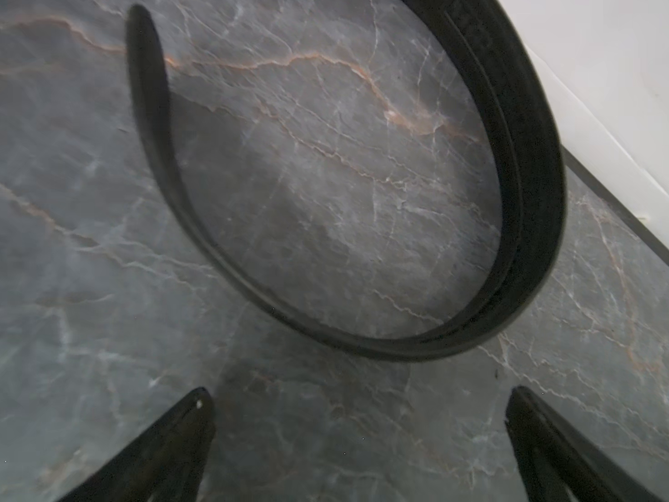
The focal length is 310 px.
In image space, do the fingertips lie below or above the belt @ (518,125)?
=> In the photo, the fingertips are below the belt @ (518,125).
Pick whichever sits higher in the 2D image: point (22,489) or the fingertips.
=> In the 2D image, the fingertips appear higher than point (22,489).
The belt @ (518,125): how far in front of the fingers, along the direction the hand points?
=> Roughly 10.3 cm ahead of the tips.
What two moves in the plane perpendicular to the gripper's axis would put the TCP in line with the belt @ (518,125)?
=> Go 7.8 cm to the right and 6.1 cm up.
